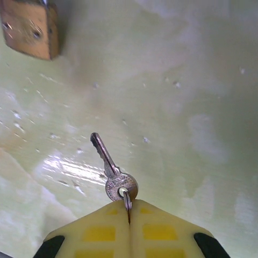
distance camera the spot at <42, 168>
(Unit: cm) Tell me briefly. -> Estimated at 12.6 centimetres.
distance camera the spot at <182, 38>
(Unit: cm) Tell me briefly. -> Estimated at 9.9 centimetres.
distance camera the spot at <67, 129>
(Unit: cm) Tell me briefly. -> Estimated at 11.9 centimetres.
distance camera the spot at <193, 81>
(Unit: cm) Tell me briefly. -> Estimated at 10.0 centimetres.
distance camera the spot at <29, 15>
(Unit: cm) Tell me briefly. -> Estimated at 9.5 centimetres.
